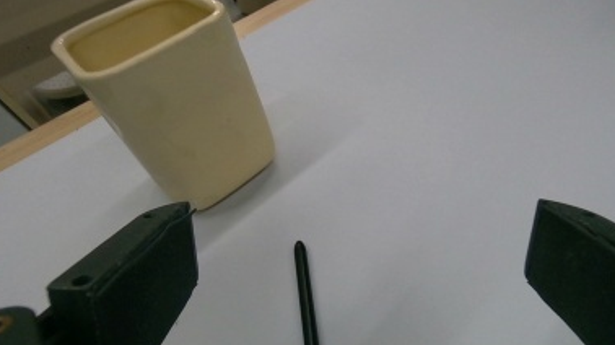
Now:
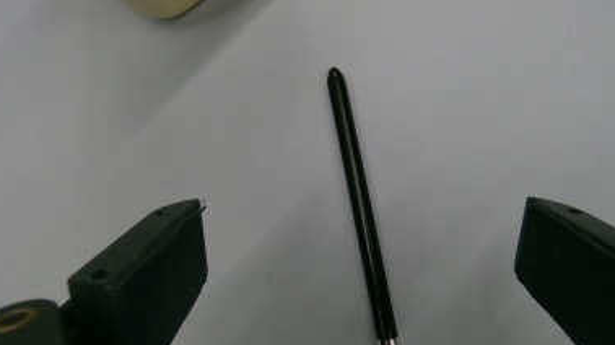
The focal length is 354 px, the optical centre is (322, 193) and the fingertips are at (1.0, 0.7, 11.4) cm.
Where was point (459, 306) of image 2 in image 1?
out of view
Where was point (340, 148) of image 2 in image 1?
[298, 286]
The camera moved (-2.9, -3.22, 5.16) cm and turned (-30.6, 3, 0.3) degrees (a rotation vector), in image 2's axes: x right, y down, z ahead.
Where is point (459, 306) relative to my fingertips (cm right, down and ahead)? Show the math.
Match in image 1: out of view, so can't triangulate
Depth ≈ 12.2 cm
Right of the camera = (x - centre x) * depth / focal length = (459 - 322) * 12.2 / 354 = 4.7 cm
Down from the camera = (y - centre y) * depth / focal length = (306 - 193) * 12.2 / 354 = 3.9 cm
Offset = (right, down, depth) - fingertips = (4.7, 3.9, 12.2) - (1.0, 0.7, 11.4) = (3.7, 3.2, 0.8) cm
Between the fingers? no
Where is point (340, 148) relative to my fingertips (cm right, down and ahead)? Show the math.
Match in image 1: (298, 286)
Lens distortion: small
Without the rotation = (298, 286) rotated by (30.6, -3, -0.3) degrees = (279, 92)
Shift in x = 279 - 340 = -61 px
Pixels from centre = 279 - 322 = -43 px
Depth = (focal length * move right - pixels from centre * move ahead) / shift = (354 * (-2.9) - (-43) * 5.16) / (-61) = (-1026.6 - (-221.88)) / (-61) = -804.72 / (-61) = 13.2 cm
Right of the camera = (x - centre x) * depth / focal length = (340 - 322) * 13.2 / 354 = 0.7 cm
Down from the camera = (y - centre y) * depth / focal length = (148 - 193) * 13.2 / 354 = -1.7 cm
Offset = (right, down, depth) - fingertips = (0.7, -1.7, 13.2) - (1.0, 0.7, 11.4) = (-0.3, -2.4, 1.8) cm
Between the fingers? no
